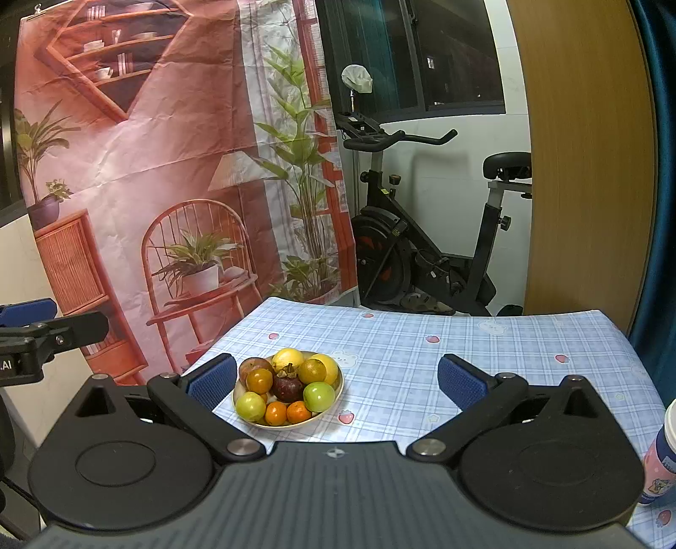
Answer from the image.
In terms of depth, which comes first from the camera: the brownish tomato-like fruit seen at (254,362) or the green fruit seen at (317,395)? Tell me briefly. The green fruit, it seems.
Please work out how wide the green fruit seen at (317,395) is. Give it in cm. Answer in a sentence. I'd estimate 4.5 centimeters.
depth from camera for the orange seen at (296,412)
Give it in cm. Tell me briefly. 43.5 centimeters or so.
